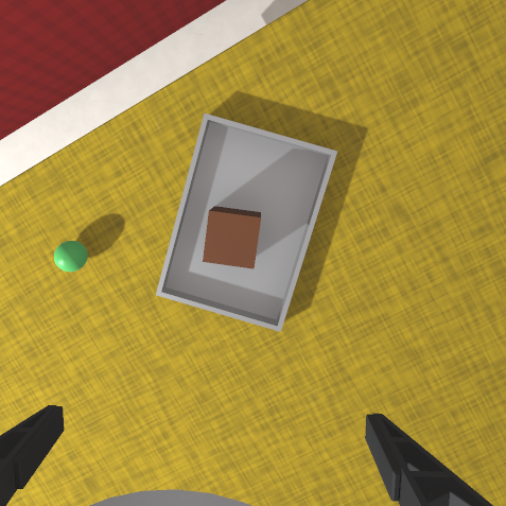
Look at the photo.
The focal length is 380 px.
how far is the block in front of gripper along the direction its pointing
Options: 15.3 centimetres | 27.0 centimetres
27.0 centimetres
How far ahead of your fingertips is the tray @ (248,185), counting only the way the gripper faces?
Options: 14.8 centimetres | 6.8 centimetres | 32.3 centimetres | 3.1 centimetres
32.3 centimetres
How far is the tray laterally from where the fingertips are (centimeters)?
right 0.9 centimetres
